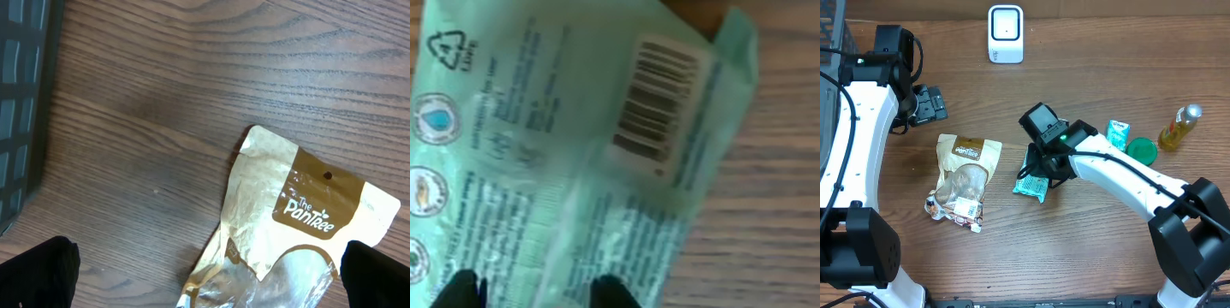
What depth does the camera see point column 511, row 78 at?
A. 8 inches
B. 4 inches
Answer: B.
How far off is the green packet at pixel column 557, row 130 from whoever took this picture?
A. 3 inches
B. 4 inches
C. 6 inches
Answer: B.
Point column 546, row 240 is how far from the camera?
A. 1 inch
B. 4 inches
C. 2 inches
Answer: B.
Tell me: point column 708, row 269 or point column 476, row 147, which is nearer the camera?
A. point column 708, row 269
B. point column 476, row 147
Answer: B.
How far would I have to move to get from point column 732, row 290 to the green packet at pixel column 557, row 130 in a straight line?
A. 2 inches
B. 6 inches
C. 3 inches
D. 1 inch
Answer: C.
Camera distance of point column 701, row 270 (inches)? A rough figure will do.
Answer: 6 inches
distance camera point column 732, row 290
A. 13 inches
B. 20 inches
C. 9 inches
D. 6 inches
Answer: D.
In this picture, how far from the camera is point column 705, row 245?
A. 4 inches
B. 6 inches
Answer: B.
